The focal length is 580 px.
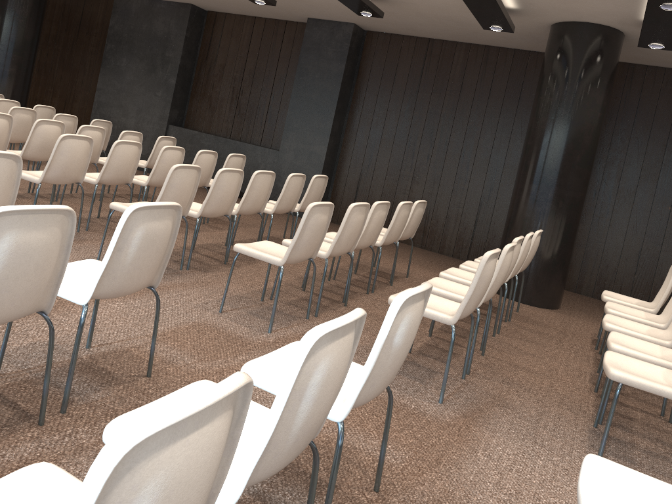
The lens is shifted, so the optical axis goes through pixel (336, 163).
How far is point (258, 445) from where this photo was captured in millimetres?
1318

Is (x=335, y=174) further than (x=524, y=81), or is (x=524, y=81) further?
(x=335, y=174)

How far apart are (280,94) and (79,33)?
515 centimetres

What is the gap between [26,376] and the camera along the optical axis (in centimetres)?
257

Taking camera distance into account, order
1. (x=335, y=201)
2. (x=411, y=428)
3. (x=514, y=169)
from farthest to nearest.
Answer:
(x=335, y=201) > (x=514, y=169) > (x=411, y=428)

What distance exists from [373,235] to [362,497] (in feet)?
9.40

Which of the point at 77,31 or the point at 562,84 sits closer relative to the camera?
the point at 562,84

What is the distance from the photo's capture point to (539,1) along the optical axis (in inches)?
232

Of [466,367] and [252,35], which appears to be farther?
[252,35]

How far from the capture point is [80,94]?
39.1 ft

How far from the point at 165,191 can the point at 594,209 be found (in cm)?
585

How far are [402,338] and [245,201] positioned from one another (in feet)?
12.0

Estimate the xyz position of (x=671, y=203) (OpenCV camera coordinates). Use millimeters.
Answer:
(4271, 509, 7332)

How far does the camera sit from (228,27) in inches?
410

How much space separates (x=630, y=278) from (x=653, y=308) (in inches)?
100

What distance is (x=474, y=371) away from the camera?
3.88 m

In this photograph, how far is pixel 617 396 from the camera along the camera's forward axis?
2917 mm

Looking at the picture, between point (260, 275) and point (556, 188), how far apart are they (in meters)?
3.37

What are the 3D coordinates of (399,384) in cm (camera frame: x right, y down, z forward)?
(37, 130, 339)

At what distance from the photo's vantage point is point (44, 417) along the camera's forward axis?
2243 millimetres

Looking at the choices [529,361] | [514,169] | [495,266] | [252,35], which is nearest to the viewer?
[495,266]

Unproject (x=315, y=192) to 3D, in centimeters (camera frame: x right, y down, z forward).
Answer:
(-23, 34, 659)

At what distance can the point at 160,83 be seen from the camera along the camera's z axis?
10.5 meters
